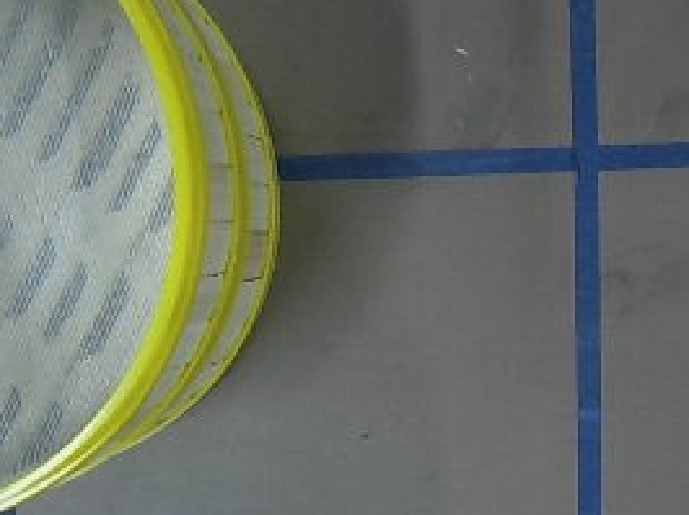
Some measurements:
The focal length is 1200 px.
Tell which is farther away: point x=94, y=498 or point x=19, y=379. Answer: point x=94, y=498
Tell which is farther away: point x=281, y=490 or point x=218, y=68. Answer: point x=281, y=490
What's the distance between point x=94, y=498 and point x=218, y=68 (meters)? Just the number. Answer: 0.191
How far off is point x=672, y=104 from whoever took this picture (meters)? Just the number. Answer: 0.466
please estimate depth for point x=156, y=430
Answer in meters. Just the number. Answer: 0.497
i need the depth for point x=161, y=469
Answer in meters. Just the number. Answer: 0.503
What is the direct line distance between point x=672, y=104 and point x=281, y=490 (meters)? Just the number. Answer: 0.222
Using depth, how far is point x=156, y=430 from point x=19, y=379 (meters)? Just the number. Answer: 0.092
